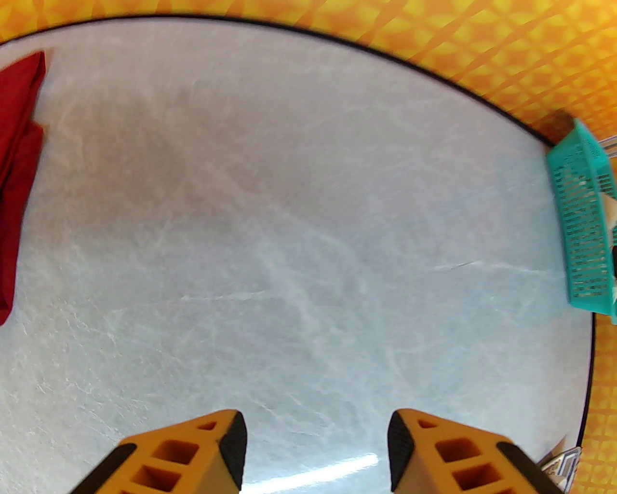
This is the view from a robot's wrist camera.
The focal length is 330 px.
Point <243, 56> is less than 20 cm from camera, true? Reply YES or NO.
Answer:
NO
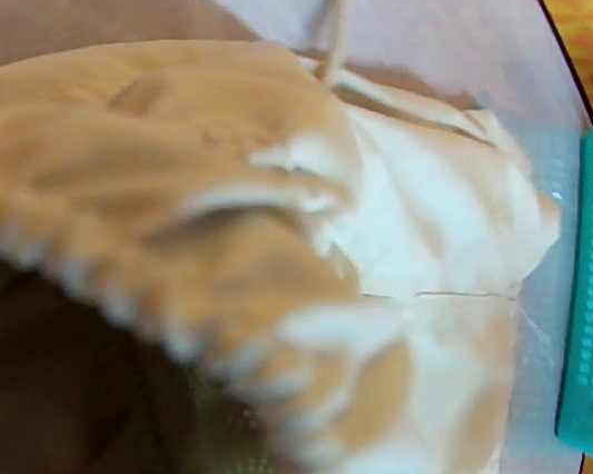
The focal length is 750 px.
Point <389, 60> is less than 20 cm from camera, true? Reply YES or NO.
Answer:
NO
